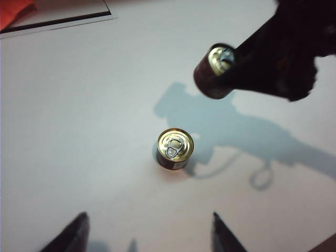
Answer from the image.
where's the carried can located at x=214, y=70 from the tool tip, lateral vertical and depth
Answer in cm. right by 5.2; up by 0.8; forward by 18.9
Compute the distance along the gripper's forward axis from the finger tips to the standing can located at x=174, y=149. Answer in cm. 21.0
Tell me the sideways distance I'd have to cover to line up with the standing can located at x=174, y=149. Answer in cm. right by 1.0
